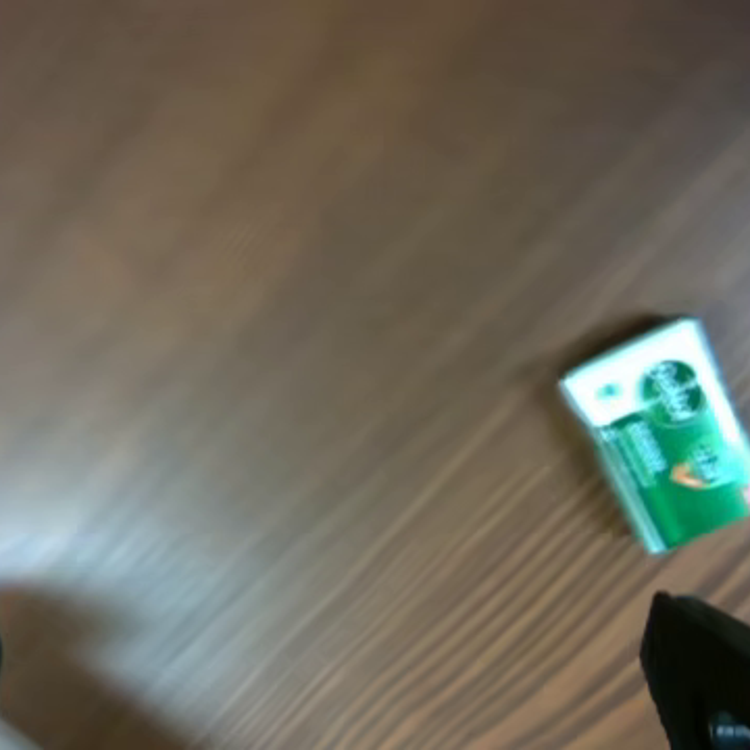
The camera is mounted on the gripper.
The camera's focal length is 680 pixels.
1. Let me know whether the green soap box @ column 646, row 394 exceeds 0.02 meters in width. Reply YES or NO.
YES
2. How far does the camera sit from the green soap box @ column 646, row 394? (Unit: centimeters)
about 27.9 centimeters
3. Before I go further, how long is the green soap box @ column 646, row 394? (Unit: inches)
about 3.3 inches
